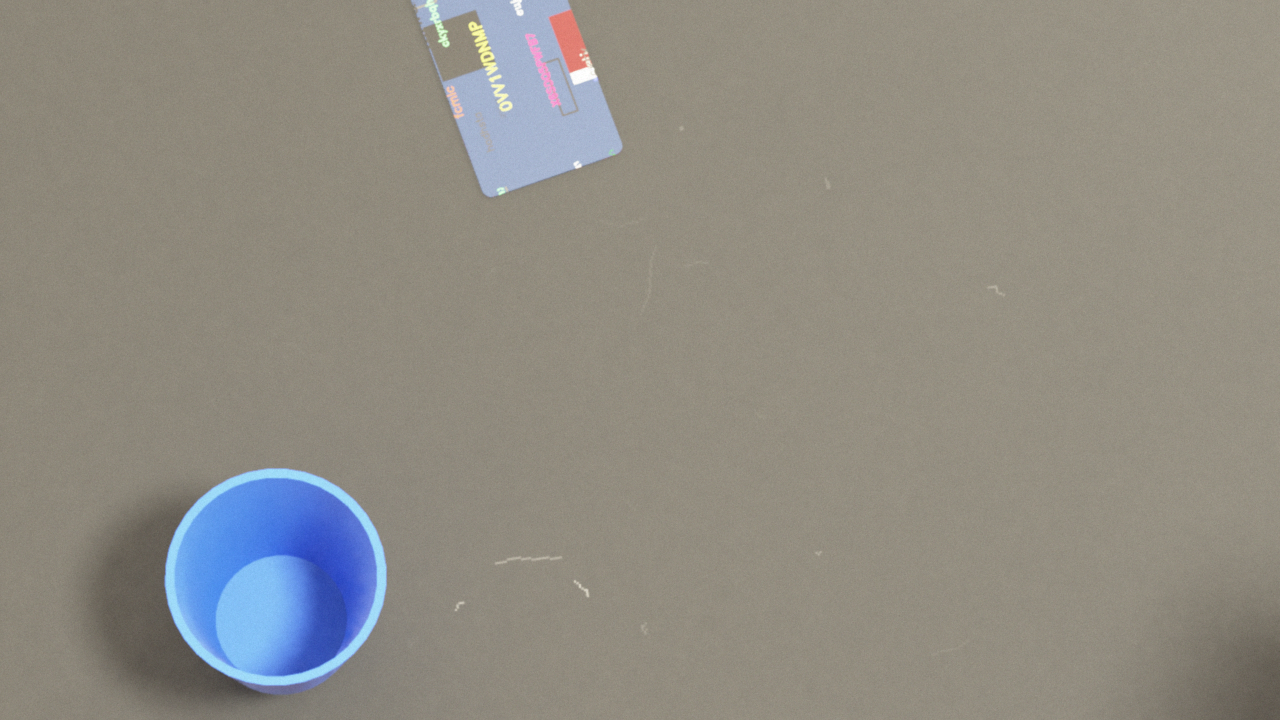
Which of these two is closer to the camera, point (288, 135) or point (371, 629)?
point (371, 629)

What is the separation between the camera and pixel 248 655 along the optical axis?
189.9cm

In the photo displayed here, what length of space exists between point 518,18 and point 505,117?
38 mm

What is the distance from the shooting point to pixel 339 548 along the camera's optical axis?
73.77 inches

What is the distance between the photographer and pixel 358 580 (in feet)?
6.132

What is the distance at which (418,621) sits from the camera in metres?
1.909

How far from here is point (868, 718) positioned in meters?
1.907

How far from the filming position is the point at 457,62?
1.956 m

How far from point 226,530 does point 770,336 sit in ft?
0.709

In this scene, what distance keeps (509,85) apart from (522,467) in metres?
0.143

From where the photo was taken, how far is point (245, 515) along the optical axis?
6.107 feet

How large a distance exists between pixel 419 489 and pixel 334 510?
0.079m

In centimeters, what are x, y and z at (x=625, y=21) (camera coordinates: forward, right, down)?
(196.3, -0.5, -12.4)

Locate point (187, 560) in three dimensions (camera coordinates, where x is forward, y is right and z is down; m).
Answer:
(1.842, -0.156, 0.069)

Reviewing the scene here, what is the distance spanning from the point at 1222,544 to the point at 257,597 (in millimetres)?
347

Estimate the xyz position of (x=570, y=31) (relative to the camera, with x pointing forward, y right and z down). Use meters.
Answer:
(1.961, -0.025, -0.120)

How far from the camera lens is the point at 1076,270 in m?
1.949

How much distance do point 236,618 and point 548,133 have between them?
8.34 inches

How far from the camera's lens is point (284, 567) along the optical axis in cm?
190.7
